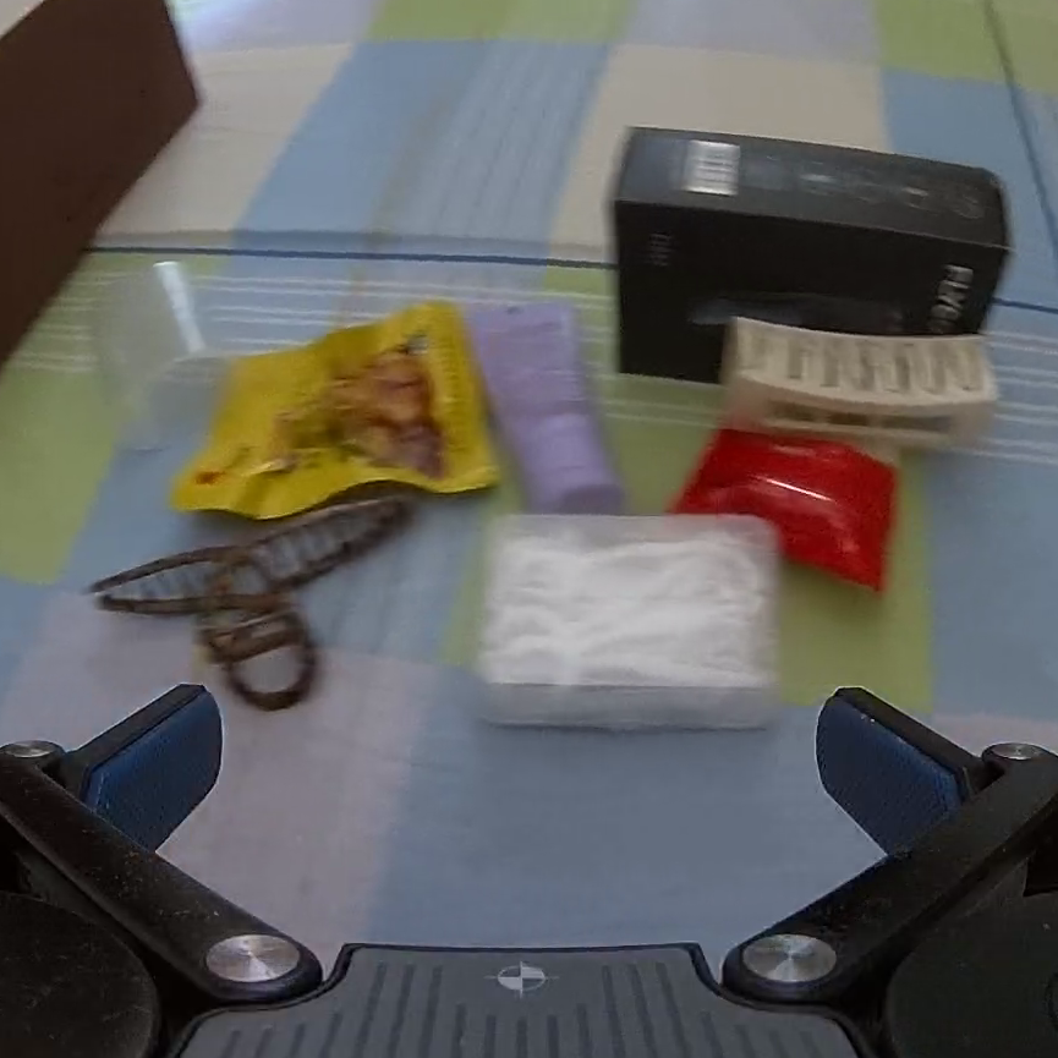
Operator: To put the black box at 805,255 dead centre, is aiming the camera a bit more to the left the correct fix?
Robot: No.
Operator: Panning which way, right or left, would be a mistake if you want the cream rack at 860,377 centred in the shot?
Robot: Left.
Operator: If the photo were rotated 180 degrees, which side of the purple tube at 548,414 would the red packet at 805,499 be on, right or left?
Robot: Left.
